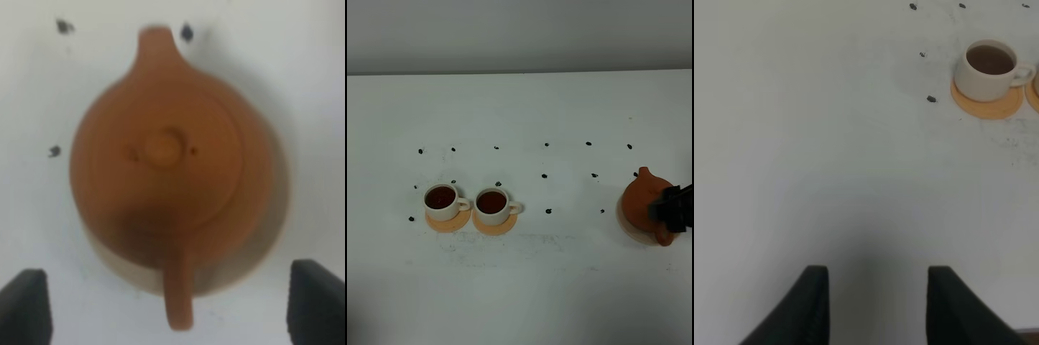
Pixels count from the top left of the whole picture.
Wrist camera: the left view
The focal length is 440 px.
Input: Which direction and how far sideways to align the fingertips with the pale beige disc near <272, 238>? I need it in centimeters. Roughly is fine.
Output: right by 6
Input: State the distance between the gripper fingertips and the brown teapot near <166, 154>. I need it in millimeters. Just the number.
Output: 56
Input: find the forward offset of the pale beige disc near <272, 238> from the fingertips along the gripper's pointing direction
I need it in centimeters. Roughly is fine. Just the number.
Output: 9
